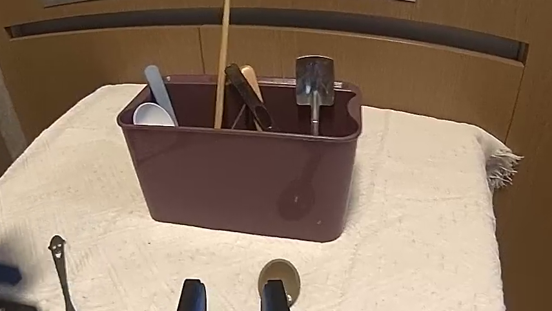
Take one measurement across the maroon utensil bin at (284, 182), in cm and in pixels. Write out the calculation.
True span ≈ 17.6 cm
Edges: (129, 150), (353, 163)
Span in pixels = √((353 − 129)² + (163 − 150)²) = 224 px
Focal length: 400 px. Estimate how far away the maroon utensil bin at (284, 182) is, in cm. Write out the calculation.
Distance = focal length × true span ÷ span in pixels = 400 × 17.6 ÷ 224 = 31.4 cm
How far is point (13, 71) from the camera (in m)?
0.730
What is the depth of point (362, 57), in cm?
46.9
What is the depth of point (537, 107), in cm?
39.8
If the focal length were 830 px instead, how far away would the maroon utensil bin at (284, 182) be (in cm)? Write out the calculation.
Distance = focal length × true span ÷ span in pixels = 830 × 17.6 ÷ 224 = 65.2 cm
